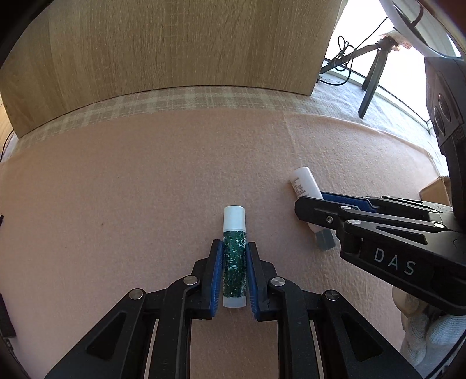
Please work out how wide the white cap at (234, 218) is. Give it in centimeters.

That'd be about 1.5 cm.

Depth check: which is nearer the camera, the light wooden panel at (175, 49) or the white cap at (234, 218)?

The white cap is closest.

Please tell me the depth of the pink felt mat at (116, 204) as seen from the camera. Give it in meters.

Looks like 0.127 m.

